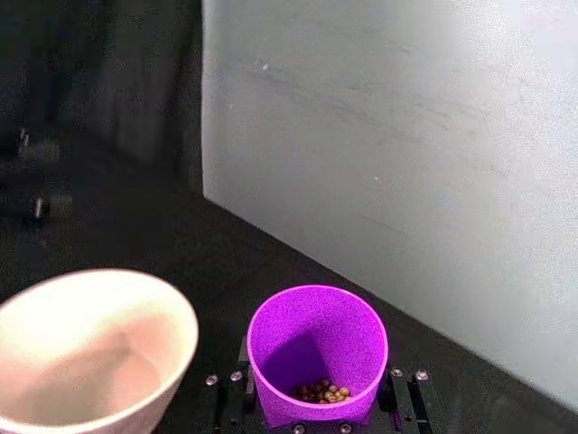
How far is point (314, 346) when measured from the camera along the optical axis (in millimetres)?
168

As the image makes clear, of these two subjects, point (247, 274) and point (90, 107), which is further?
point (90, 107)

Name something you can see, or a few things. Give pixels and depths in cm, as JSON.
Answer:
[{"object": "cup", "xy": [317, 353], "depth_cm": 16.8}]

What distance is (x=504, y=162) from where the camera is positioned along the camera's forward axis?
0.586 meters

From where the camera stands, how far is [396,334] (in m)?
0.404

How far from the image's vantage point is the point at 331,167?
30.47 inches

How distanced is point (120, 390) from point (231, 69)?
75.3cm

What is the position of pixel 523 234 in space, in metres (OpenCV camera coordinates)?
(0.403, 0.029, 0.604)

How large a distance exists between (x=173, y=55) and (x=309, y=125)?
34.7 cm

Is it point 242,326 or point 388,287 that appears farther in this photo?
point 388,287

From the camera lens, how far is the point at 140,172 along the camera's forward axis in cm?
61.9

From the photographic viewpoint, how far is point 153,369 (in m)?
0.295

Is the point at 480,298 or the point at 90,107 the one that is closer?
the point at 480,298

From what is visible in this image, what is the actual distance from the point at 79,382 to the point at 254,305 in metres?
0.181

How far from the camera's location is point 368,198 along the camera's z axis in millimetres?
747

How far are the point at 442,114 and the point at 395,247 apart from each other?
279mm

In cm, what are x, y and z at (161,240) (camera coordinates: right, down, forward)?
(-16.8, 3.1, 46.9)

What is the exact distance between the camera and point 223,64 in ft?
2.814
